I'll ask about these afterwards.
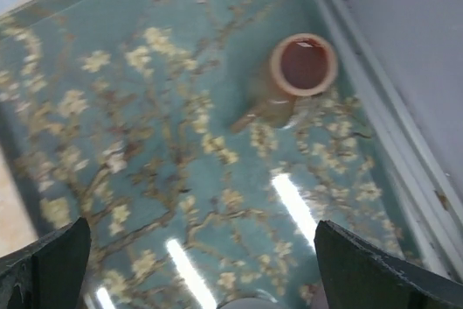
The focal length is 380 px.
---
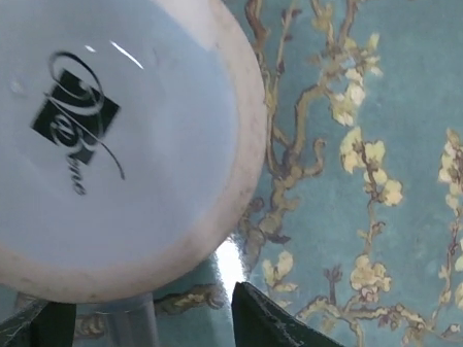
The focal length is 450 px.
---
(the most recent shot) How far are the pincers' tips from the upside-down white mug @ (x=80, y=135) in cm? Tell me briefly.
Approximately 7.4 cm.

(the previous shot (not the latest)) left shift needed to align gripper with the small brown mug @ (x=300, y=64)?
no

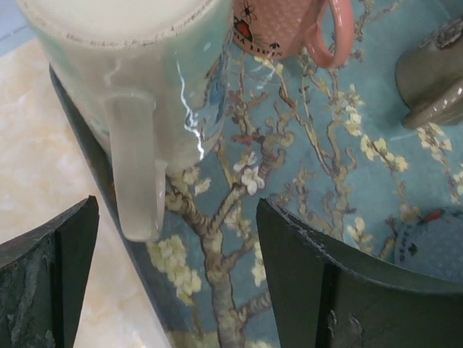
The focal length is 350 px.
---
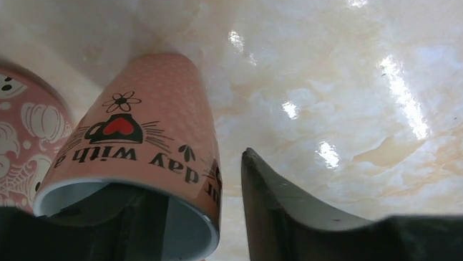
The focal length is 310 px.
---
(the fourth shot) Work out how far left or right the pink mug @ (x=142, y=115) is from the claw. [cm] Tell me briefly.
My estimate is 2.3 cm to the left.

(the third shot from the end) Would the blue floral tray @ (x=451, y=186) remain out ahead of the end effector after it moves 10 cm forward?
no

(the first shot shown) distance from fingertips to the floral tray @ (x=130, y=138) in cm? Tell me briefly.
I'd put it at 21.4 cm.

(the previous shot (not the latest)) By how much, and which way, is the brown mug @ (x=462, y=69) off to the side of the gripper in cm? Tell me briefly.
Best guess: 16.9 cm to the right.

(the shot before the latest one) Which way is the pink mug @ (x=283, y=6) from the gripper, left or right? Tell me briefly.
I'd say right.

